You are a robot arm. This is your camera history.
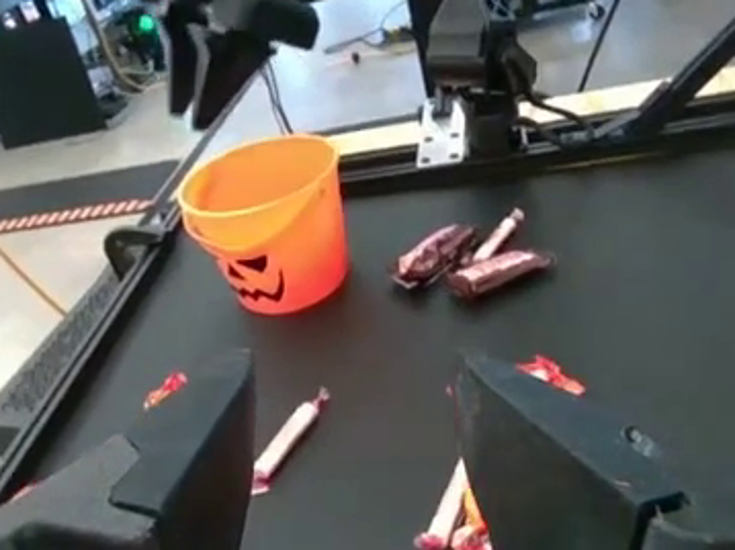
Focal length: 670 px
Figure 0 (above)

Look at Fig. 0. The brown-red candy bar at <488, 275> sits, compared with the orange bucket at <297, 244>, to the right in the photo.
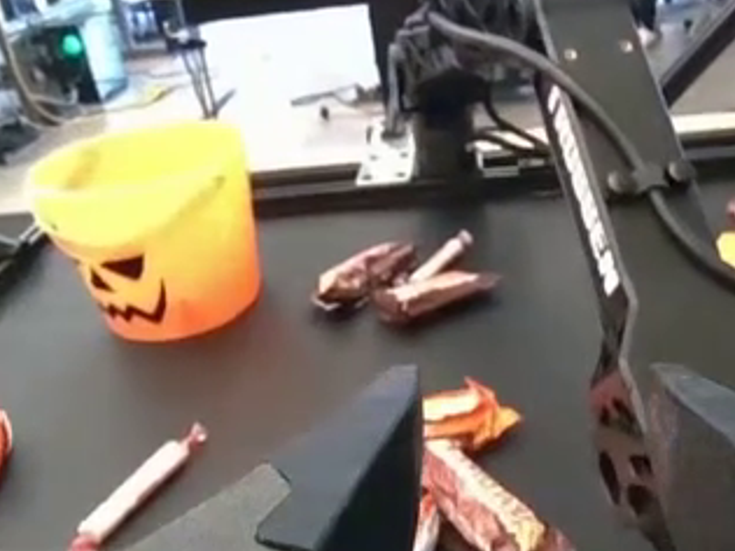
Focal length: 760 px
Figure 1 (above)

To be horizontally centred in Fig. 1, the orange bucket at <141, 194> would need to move right.
